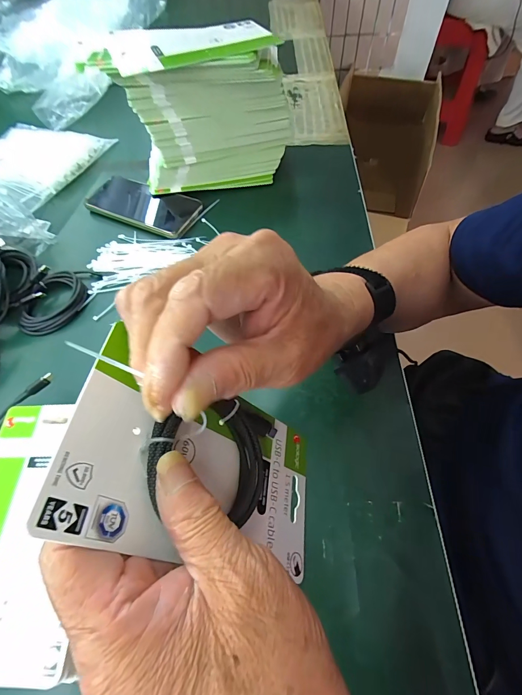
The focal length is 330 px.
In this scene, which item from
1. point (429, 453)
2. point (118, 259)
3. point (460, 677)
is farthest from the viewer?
point (118, 259)

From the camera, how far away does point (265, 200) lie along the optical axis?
47.1 centimetres

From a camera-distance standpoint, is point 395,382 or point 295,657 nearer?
point 295,657

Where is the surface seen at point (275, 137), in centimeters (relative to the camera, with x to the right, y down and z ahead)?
(1.9, -28.2, 43.7)

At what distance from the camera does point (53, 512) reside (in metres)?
0.12

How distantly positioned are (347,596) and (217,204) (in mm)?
463

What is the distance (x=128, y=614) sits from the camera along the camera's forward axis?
11.1 cm

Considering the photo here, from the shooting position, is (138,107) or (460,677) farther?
(138,107)

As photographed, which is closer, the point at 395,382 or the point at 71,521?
the point at 71,521

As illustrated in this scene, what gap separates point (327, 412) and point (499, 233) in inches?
8.33

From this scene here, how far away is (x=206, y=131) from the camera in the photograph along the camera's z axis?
0.41 metres

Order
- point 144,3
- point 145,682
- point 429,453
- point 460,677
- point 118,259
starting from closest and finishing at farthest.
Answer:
1. point 145,682
2. point 460,677
3. point 429,453
4. point 118,259
5. point 144,3

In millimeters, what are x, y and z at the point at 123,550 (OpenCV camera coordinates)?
(-58, 86, 137)

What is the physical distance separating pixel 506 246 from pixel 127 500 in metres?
0.32

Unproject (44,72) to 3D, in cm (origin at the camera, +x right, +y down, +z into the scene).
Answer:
(-39.9, -50.6, 59.9)

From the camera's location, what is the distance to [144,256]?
0.42 m

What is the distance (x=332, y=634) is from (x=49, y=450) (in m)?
0.26

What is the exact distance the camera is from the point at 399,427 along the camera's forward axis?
11.91 inches

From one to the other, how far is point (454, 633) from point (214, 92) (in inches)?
21.41

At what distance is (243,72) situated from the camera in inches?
13.77

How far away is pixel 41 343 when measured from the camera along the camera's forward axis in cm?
37.4

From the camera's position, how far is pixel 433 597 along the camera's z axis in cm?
23.8

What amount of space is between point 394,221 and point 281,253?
3.350 feet
